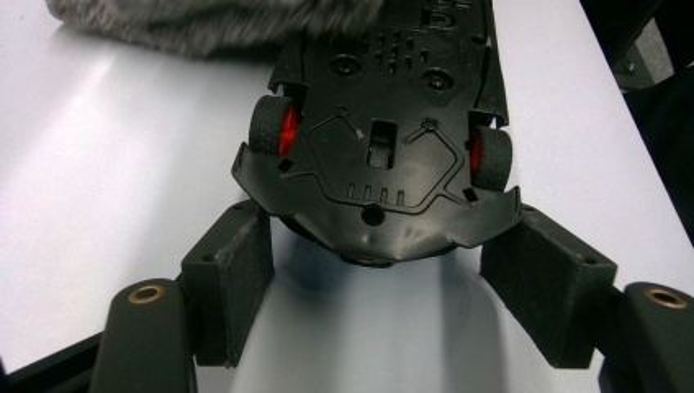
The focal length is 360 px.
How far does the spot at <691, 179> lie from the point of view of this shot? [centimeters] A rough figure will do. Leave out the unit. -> 21
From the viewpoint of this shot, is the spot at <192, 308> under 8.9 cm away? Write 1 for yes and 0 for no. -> 1
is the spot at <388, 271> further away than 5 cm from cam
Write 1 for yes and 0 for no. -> 1
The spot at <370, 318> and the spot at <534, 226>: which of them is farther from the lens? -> spot at <370, 318>
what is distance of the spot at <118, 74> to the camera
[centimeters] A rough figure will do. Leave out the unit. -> 15
